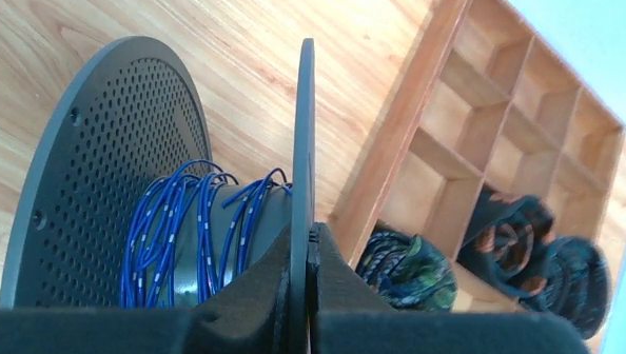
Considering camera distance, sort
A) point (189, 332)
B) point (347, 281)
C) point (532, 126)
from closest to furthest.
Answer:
point (189, 332)
point (347, 281)
point (532, 126)

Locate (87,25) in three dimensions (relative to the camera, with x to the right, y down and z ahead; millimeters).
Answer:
(-152, -102, 309)

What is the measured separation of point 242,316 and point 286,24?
33.6cm

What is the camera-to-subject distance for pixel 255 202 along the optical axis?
16.4 cm

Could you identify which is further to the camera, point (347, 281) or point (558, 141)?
point (558, 141)

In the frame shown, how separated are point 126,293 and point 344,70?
11.65 inches

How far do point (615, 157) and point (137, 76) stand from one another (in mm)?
518

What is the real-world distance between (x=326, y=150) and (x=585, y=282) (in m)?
0.29

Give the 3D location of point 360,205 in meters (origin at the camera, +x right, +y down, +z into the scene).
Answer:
(0.038, 0.023, 0.360)

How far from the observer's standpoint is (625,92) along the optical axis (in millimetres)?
536

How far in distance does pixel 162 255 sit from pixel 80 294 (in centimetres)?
3.1

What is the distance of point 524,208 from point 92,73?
36.2 centimetres

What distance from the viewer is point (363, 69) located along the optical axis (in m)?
0.41

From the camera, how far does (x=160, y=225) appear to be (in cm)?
15.7

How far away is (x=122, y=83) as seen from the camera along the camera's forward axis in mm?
151

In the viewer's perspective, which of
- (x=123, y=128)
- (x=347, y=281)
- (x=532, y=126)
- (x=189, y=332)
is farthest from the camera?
(x=532, y=126)

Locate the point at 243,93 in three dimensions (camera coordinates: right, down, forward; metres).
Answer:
(-0.054, -0.065, 0.355)

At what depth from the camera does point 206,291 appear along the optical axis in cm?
15.1

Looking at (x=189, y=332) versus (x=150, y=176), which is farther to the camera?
(x=150, y=176)

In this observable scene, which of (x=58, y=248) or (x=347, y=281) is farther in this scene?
(x=58, y=248)

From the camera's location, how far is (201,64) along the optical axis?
34.2cm

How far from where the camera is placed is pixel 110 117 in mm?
143

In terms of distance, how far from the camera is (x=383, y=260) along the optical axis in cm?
33.4
